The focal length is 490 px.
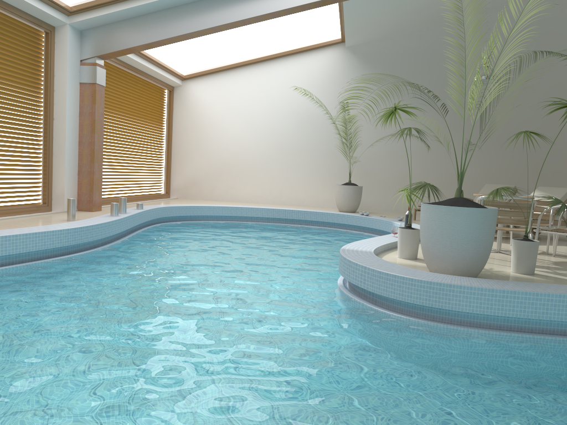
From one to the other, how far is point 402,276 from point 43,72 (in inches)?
274

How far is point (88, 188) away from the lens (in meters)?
8.47

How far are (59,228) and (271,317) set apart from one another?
10.4 ft

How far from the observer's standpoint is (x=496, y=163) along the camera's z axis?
12220 millimetres

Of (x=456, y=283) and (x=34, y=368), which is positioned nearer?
(x=34, y=368)

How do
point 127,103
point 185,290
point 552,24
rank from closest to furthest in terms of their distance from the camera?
point 185,290, point 127,103, point 552,24

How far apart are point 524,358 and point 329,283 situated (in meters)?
2.21

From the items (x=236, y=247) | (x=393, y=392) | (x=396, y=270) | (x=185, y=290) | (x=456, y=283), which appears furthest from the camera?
(x=236, y=247)

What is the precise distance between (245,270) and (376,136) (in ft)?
26.4

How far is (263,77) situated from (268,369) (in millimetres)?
11057

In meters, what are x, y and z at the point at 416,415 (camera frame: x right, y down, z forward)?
(0.63, 0.96, 2.32)

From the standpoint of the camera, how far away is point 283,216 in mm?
10641

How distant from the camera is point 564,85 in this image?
1188 centimetres

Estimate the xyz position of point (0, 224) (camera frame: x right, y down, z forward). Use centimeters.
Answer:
(-358, 16, 622)

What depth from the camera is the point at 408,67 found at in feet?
40.5

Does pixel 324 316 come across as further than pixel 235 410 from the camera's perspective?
Yes

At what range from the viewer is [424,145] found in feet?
40.8

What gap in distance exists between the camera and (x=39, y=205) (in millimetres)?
7867

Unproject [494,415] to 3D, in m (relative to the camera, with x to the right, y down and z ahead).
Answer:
(1.01, 0.98, 2.36)

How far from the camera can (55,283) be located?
4.44 m

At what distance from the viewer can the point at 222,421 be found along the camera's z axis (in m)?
2.16

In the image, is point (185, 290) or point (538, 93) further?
point (538, 93)

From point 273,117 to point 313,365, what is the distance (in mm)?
10631
